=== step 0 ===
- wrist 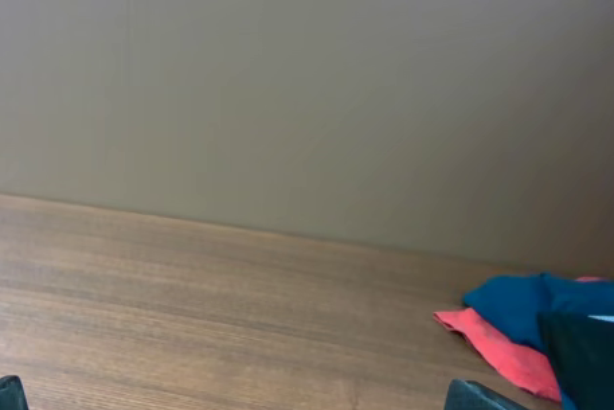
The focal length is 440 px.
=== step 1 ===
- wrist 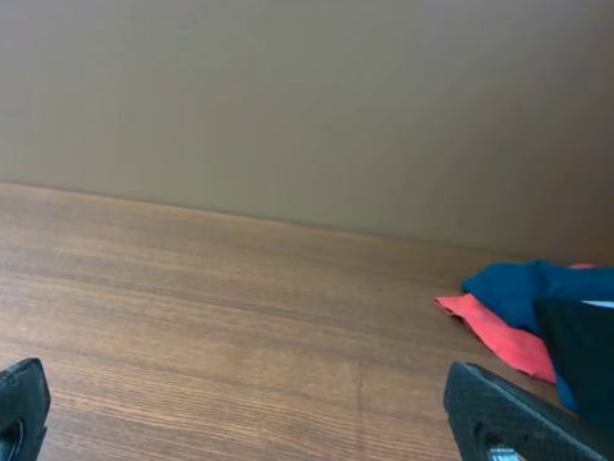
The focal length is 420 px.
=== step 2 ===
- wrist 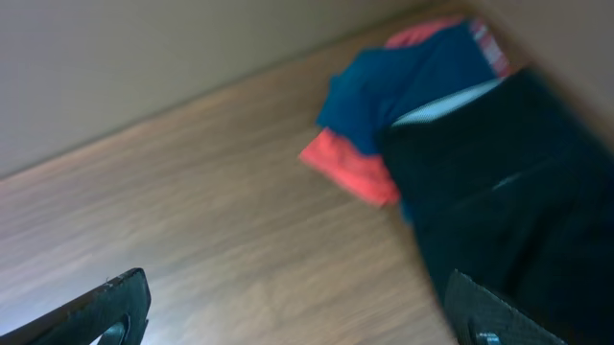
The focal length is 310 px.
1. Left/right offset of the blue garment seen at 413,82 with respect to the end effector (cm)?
Right by 13.0 centimeters
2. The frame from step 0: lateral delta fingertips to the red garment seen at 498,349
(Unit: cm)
Right by 24.5 centimeters
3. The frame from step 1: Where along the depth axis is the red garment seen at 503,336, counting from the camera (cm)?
Roughly 42.4 centimeters
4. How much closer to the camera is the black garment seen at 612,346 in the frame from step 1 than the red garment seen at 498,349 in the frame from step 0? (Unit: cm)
6.5 centimeters
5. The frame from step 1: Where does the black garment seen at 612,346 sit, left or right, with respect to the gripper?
Right
